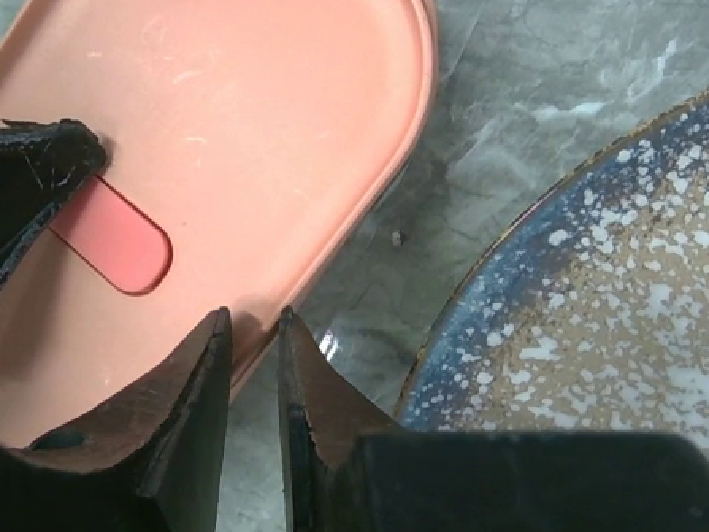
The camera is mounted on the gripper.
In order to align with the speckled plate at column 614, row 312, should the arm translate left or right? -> Right
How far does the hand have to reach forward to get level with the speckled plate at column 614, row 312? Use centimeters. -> Approx. 1.5cm
